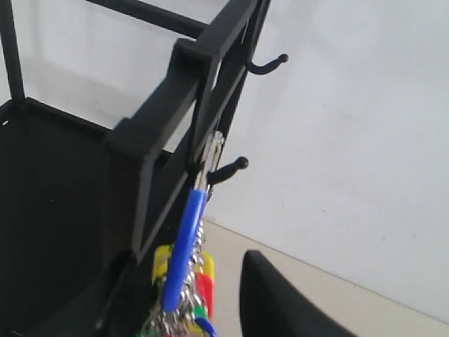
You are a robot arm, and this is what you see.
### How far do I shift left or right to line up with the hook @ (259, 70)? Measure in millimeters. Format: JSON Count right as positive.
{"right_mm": 41}

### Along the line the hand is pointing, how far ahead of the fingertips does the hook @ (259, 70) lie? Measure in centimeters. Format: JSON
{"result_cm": 13.9}

